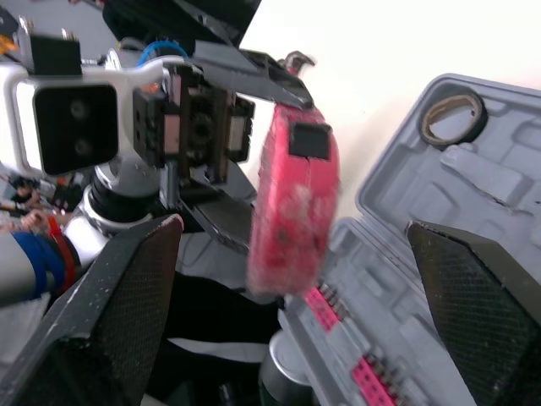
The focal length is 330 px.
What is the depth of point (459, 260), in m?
0.073
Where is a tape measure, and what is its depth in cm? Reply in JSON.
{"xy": [291, 203], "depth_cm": 9.1}
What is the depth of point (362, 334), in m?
0.242
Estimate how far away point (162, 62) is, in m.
0.169
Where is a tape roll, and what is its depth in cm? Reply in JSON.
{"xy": [453, 117], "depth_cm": 23.2}
